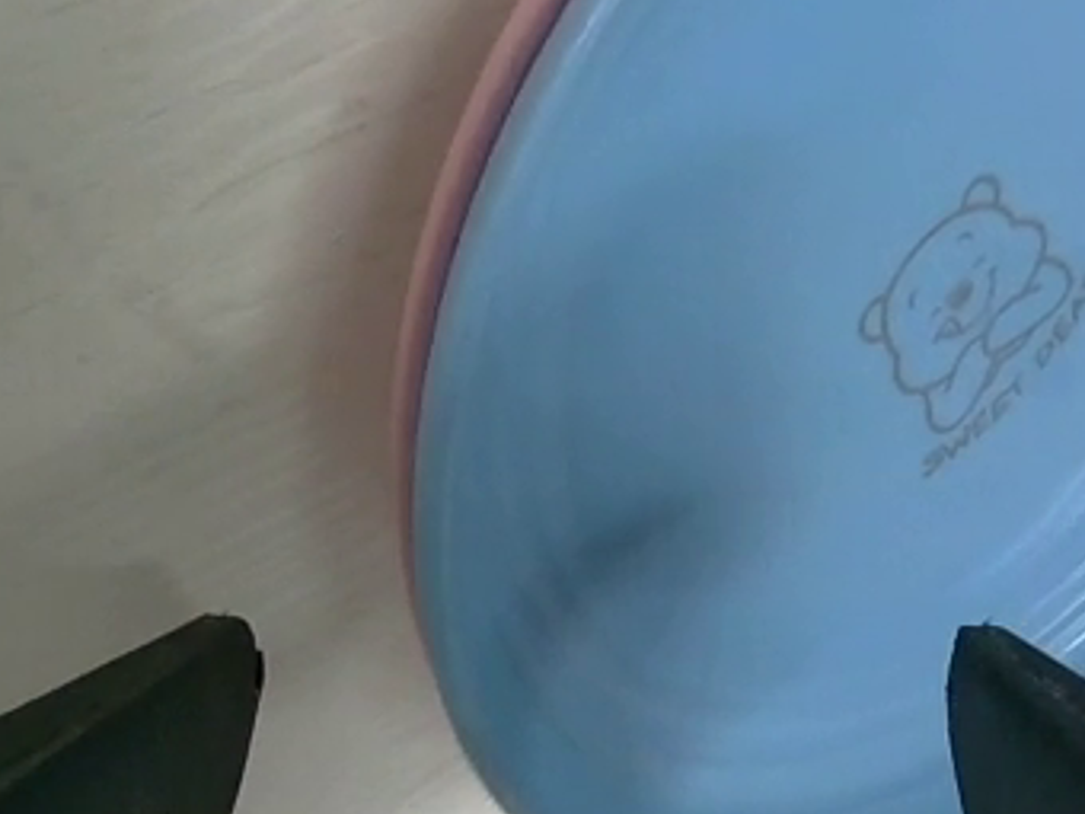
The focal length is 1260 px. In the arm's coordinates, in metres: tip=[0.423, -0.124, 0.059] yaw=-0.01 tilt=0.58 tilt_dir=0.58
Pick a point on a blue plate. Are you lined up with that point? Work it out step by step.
Blue plate: at (984, 276)
Going straight down, the gripper lands at: (511, 545)
Gap right in the image: about 0.082 m
Gap up in the image: about 0.021 m
Image right, in the arm's axes = (cos(yaw), sin(yaw)) = (cos(-0.01), sin(-0.01)) = (1.000, -0.010)
Image up, in the arm's axes = (-sin(yaw), cos(yaw)) = (0.010, 1.000)
Move = gap right * image right + gap up * image up = 0.082 * (1.000, -0.010) + 0.021 * (0.010, 1.000) = (0.082, 0.020) m
New position = tip + move = (0.423, -0.124) + (0.082, 0.020) = (0.505, -0.104) m
Length of the move = sqrt(0.082^2 + 0.020^2) = 0.084 m
Lined up (within 0.02 m)? 0.084 >= 0.02, so no
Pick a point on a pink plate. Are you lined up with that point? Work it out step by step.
Pink plate: at (499, 116)
Going straight down, the gripper lands at: (511, 545)
Gap right in the image: about 0.003 m
Gap up in the image: about 0.057 m
Image right, in the arm's axes = (cos(yaw), sin(yaw)) = (cos(-0.01), sin(-0.01)) = (1.000, -0.010)
Image up, in the arm's axes = (-sin(yaw), cos(yaw)) = (0.010, 1.000)
Move = gap right * image right + gap up * image up = 0.003 * (1.000, -0.010) + 0.057 * (0.010, 1.000) = (0.004, 0.057) m
New position = tip + move = (0.423, -0.124) + (0.004, 0.057) = (0.427, -0.067) m
Length of the move = sqrt(0.004^2 + 0.057^2) = 0.057 m
Lined up (within 0.02 m)? 0.057 >= 0.02, so no
